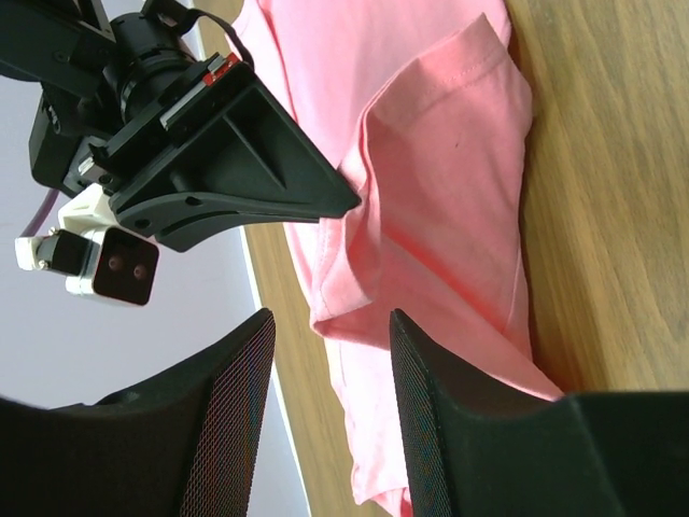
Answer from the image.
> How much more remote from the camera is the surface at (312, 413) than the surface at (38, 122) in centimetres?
32.3 cm
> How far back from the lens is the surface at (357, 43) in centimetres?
33.5 cm
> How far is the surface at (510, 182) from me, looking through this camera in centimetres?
22.4 cm
